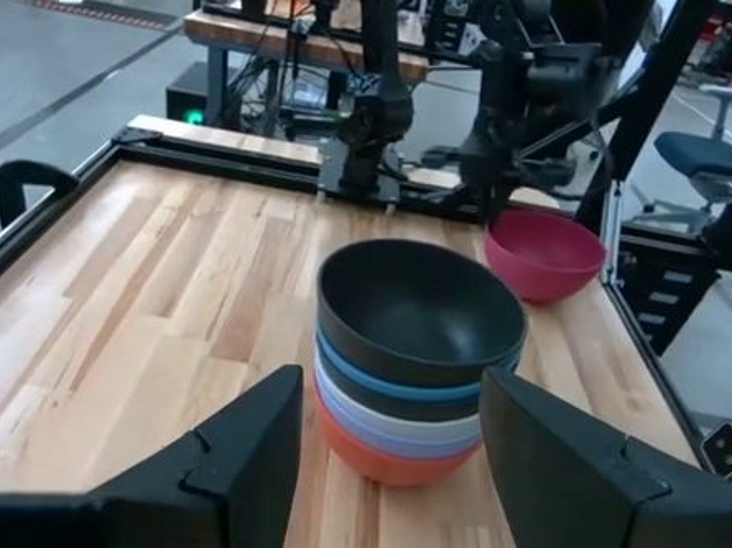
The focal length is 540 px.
[request] Is the arm lined up on the blue bowl seen at (390, 389), give or take 0.05 m? Write 1 for yes and 0 for no.
[reply] 0
[request] Ignoring left-right and up-down, how far ahead of the fingers along the tool axis is the top black bowl seen at (423, 321)? (in m)
[reply] 0.317 m ahead.
[request] Robot self-check: advance 0.094 m in gripper direction; still short of the blue bowl seen at (390, 389)? Write 1 for yes and 0 for no.
[reply] 1
